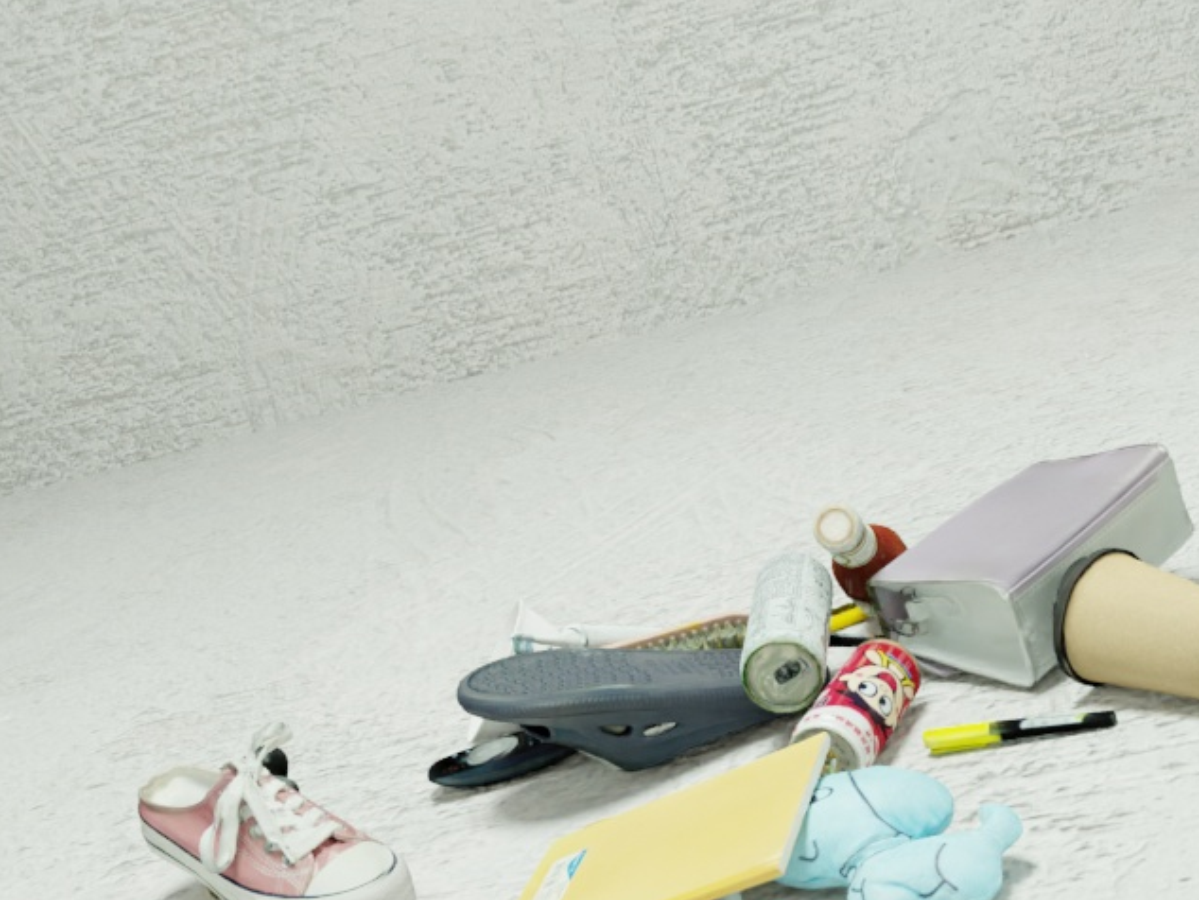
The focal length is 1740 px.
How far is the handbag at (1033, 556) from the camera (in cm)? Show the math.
Edges: (915, 657), (1167, 452)
Actual size across the view: about 23.3 cm
Apparent size = sqrt((1167 - 915)^2 + (657 - 452)^2) = 325 px
Distance from the camera = focal length * actual size / apparent size = 1740 * 23.3 / 325 = 124.7 cm
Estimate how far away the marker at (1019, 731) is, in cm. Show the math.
Edges: (924, 743), (1116, 715)
Actual size across the view: about 12.4 cm
Apparent size = sqrt((1116 - 924)^2 + (743 - 715)^2) = 194 px
Distance from the camera = focal length * actual size / apparent size = 1740 * 12.4 / 194 = 111.2 cm
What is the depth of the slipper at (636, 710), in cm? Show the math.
Edges: (466, 712), (775, 715)
Actual size across the view: about 21.8 cm
Apparent size = sqrt((775 - 466)^2 + (715 - 712)^2) = 309 px
Distance from the camera = focal length * actual size / apparent size = 1740 * 21.8 / 309 = 122.8 cm
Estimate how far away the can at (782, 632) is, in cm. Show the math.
Edges: (797, 551), (780, 715)
Actual size across the view: about 11.5 cm
Apparent size = sqrt((797 - 780)^2 + (715 - 551)^2) = 165 px
Distance from the camera = focal length * actual size / apparent size = 1740 * 11.5 / 165 = 121.3 cm
